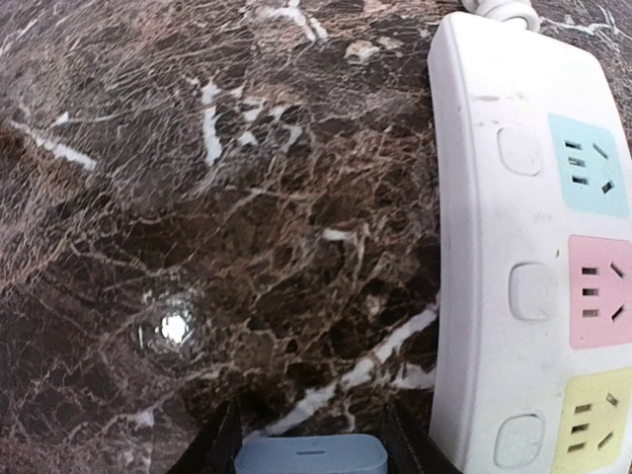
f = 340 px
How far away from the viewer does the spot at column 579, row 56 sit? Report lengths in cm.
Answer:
9.2
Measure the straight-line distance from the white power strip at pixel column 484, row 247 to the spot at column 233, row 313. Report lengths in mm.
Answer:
78
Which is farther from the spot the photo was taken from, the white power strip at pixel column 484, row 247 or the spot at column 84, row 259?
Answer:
spot at column 84, row 259
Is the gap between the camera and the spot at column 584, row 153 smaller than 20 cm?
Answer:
Yes
